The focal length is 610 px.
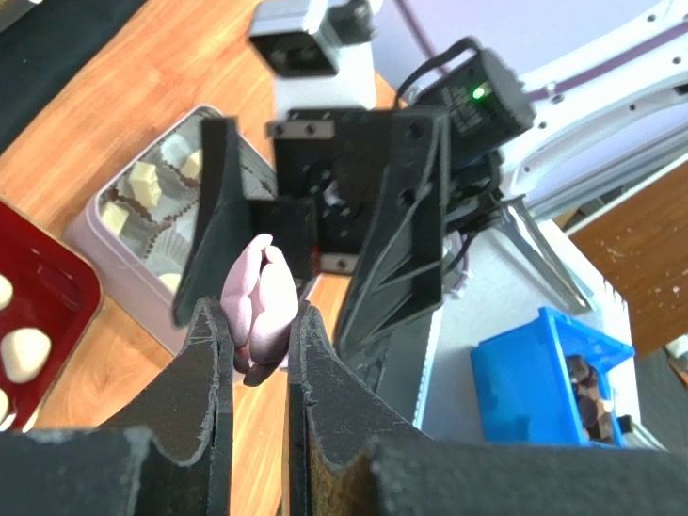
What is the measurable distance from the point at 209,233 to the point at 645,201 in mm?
2493

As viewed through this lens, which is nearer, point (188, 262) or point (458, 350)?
point (188, 262)

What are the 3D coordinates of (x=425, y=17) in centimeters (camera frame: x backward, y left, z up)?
(-87.1, -11.2, 33.8)

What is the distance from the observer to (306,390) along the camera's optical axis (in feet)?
0.304

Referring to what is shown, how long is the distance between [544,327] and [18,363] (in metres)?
0.525

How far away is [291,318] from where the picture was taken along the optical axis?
13.2 centimetres

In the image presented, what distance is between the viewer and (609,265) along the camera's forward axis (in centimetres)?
266.5

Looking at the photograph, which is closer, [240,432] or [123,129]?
[240,432]

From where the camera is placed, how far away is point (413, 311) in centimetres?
31.5

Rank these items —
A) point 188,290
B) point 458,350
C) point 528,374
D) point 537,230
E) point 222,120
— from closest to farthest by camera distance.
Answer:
point 188,290 < point 222,120 < point 528,374 < point 458,350 < point 537,230

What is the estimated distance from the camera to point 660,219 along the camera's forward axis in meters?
2.516

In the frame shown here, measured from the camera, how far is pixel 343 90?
329 millimetres

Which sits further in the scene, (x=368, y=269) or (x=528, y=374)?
(x=528, y=374)

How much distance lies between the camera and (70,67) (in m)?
0.492

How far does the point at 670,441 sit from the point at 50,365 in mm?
3422

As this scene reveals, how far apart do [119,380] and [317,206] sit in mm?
201

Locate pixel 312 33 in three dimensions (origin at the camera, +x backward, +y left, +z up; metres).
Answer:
(-0.296, 0.016, 0.109)

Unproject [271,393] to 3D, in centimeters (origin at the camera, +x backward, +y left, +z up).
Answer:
(-52.3, 6.3, -11.5)

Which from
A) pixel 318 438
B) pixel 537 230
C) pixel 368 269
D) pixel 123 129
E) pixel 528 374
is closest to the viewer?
pixel 318 438

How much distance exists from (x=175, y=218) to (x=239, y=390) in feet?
0.493

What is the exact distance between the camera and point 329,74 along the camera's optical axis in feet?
1.068

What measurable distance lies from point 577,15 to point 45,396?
793 mm

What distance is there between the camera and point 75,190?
18.22 inches
